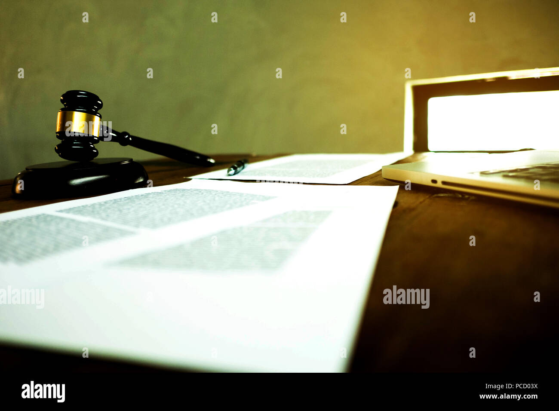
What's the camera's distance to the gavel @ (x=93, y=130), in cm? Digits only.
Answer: 41.2
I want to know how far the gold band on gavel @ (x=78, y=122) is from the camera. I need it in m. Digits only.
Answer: 0.401
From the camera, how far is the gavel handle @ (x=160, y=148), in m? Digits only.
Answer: 0.513
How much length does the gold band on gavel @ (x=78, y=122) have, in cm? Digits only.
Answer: 3.8
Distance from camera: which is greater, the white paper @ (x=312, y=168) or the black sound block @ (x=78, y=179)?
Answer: white paper
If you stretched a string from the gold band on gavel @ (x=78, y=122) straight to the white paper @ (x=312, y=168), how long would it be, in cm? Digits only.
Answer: 23.7
